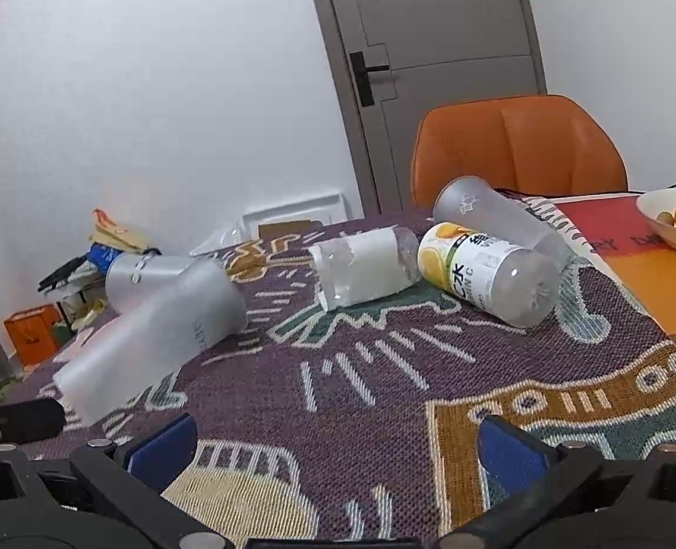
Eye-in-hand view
Question: Distance of point (455, 146) from the lens? Reply in plain English.
Answer: It's about 867 millimetres away.

Question: Find the distance between point (396, 200) and the camera. Reply in plain English.
Answer: 1874 millimetres from the camera.

Question: Is point (445, 160) at less than 1000 millimetres from the camera? True or false?
Answer: true

Question: How far from point (281, 91) is point (396, 200)? Reply in plain English.
Answer: Around 675 millimetres.

Question: does point (381, 407) sit closer to the lens than point (281, 91) does
True or false?
Answer: true

Question: What is the depth value of point (482, 338)? Reply in plain English.
Answer: Depth: 326 millimetres.

Question: how far is point (482, 338) from point (381, 407) in real life
Reply in plain English.
Answer: The distance is about 99 millimetres.

Question: Give the depth of point (264, 101) relative to the camera. Reply in plain English.
Answer: It's 1760 millimetres away.

